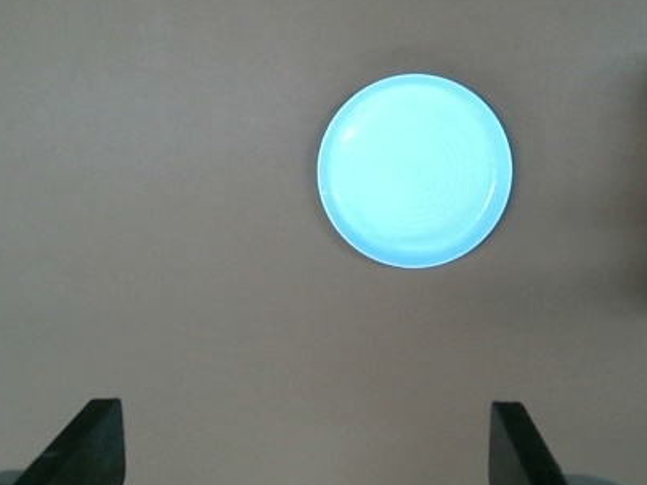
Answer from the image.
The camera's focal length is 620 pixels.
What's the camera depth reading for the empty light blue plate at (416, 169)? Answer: About 23.7 inches.
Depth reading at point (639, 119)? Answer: I'd estimate 22.7 inches.
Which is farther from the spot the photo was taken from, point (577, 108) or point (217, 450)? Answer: Point (217, 450) is farther.
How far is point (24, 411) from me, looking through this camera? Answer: Point (24, 411) sits about 27.2 inches away.
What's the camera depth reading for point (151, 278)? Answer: 25.7 inches from the camera.
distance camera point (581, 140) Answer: 23.0 inches.
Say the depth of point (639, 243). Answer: I'd estimate 23.4 inches.
